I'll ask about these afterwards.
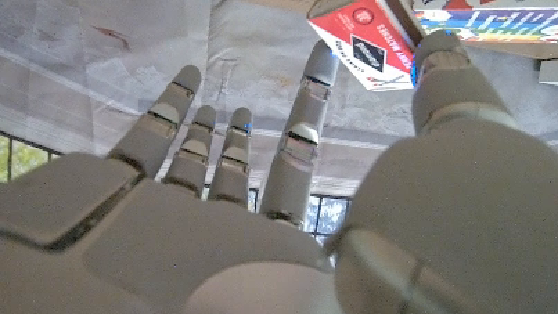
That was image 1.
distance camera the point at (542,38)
26.1 centimeters
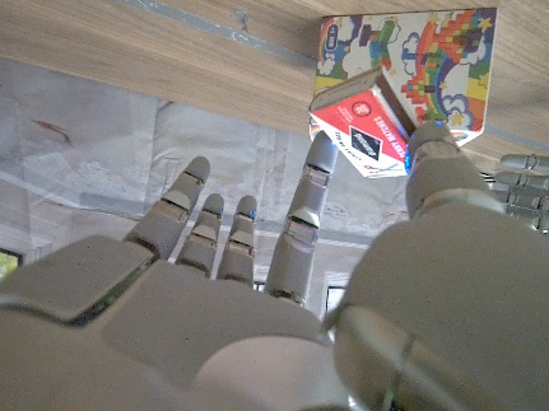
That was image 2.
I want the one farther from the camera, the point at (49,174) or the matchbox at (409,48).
The point at (49,174)
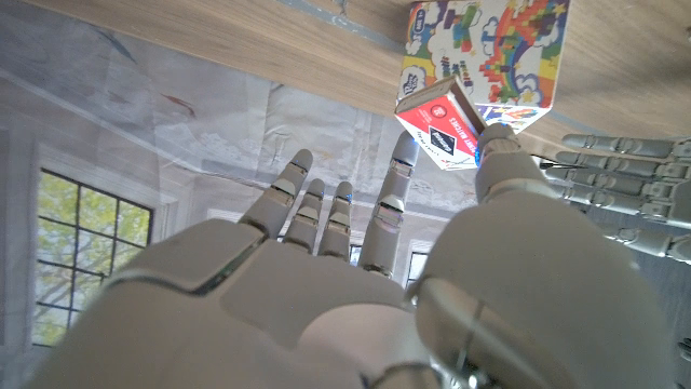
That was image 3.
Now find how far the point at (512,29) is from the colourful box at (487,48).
2.3 centimeters
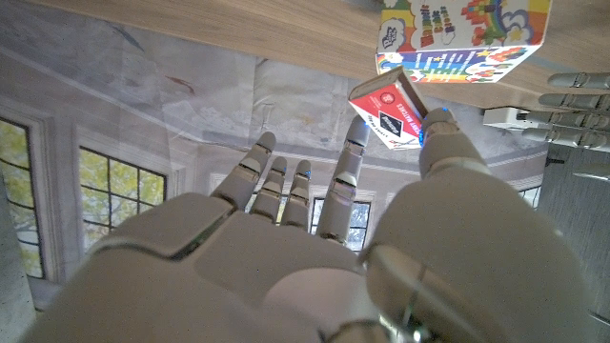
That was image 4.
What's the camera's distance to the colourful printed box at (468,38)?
18.5 centimeters
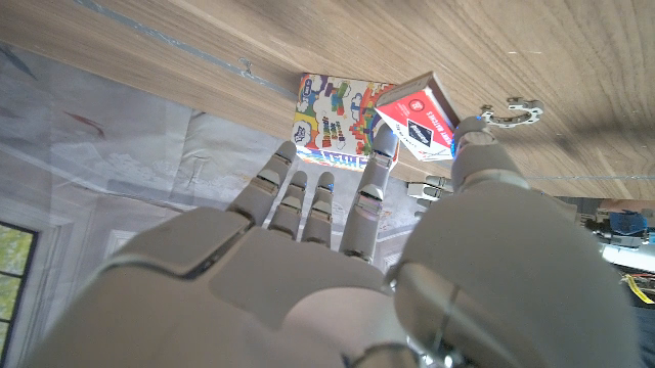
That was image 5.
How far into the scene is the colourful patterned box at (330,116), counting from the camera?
26.9 centimeters
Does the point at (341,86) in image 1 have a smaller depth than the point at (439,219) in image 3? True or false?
True
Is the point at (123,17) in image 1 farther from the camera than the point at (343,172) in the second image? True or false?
False
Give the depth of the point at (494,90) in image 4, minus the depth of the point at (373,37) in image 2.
28.1 centimeters
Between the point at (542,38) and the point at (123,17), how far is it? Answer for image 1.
50.0 centimeters
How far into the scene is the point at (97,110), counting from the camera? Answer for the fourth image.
42.6 centimeters
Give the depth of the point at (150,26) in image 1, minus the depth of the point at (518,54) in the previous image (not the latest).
27.5 centimeters
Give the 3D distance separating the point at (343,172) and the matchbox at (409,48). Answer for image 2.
44.9 centimeters
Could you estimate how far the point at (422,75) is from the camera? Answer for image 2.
23.3 centimeters
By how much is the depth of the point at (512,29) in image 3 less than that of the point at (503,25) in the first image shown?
3.1 centimeters
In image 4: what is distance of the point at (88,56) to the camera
41.2 centimeters
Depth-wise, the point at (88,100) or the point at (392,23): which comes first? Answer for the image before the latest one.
The point at (392,23)
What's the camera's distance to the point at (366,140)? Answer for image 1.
60.0 centimeters
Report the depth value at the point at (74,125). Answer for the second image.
44.0 centimeters
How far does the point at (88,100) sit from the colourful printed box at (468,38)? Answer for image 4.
62.5 centimeters
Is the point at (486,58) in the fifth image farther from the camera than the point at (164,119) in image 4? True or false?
False
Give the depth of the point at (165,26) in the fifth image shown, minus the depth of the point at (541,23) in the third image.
4.6 centimeters
